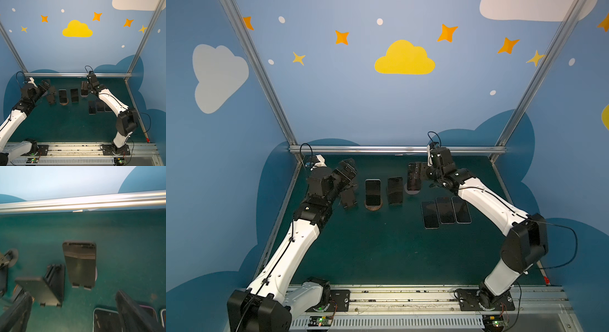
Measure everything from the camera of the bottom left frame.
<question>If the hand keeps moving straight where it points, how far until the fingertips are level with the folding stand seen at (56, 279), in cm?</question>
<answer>17</answer>
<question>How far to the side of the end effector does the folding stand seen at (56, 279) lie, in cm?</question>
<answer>5 to the left</answer>
